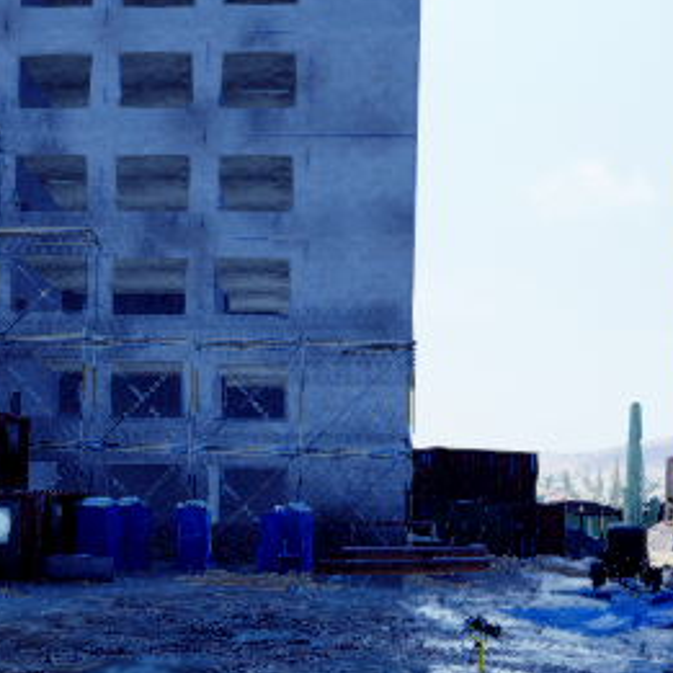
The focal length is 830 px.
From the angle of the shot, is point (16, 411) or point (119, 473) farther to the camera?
point (119, 473)

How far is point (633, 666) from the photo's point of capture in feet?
31.0

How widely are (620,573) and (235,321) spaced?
16197 millimetres

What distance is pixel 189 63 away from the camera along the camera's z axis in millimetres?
35681

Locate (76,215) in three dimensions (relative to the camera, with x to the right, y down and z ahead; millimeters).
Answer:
(-10294, -4551, 32500)

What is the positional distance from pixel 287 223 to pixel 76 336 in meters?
9.17

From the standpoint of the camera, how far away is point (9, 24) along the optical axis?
111 feet

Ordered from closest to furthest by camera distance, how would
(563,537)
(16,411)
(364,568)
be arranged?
(364,568), (16,411), (563,537)

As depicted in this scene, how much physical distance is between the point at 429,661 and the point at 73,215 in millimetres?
24563

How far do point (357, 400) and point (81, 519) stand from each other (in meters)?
11.3

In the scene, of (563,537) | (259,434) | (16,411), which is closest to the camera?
(259,434)

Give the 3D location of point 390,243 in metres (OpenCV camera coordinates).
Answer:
(1.86, -3.26, 32.83)

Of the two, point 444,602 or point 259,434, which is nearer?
point 444,602

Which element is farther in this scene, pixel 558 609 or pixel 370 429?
pixel 370 429

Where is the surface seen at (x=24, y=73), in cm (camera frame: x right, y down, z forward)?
(-1315, -1067, 3538)

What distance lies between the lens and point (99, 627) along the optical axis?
16077 mm

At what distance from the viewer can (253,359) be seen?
31.8m

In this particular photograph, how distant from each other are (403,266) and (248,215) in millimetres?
6251

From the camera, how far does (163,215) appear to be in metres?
32.7

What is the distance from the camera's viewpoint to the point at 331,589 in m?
23.5

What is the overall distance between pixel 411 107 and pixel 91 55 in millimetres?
12667

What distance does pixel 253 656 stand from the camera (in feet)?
44.6

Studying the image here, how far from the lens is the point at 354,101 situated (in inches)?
1331
